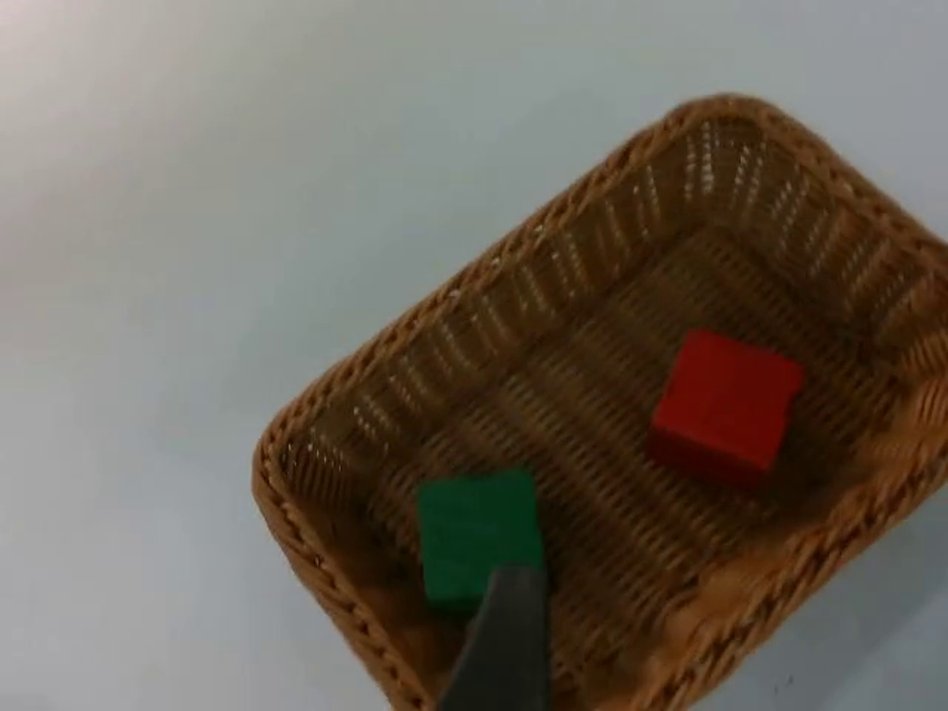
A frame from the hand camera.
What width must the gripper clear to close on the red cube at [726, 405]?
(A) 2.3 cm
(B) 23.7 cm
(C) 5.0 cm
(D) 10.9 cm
C

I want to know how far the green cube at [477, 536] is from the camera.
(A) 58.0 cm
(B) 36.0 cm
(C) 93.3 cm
B

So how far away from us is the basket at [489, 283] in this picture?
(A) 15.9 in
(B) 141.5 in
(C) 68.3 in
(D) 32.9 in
A

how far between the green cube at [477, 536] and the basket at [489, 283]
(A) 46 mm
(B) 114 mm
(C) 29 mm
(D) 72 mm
B

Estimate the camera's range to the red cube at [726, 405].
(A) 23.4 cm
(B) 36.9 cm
B

